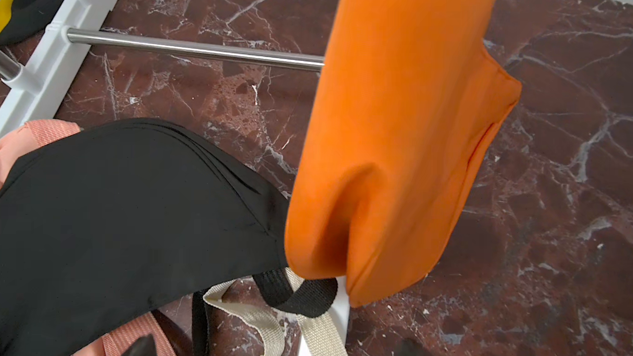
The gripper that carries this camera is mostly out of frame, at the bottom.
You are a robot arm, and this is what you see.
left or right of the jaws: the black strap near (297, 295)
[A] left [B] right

[B]

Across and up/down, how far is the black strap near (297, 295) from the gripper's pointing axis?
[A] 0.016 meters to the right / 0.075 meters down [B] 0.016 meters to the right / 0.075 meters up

[A]

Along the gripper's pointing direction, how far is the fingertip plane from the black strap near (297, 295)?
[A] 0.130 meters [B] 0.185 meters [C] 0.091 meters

[C]

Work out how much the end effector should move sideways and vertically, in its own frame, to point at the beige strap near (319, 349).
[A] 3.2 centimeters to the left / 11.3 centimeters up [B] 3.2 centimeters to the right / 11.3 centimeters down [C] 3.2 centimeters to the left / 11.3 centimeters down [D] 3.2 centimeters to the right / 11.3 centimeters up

[B]

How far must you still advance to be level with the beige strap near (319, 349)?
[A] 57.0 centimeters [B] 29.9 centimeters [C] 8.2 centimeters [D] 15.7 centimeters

[C]

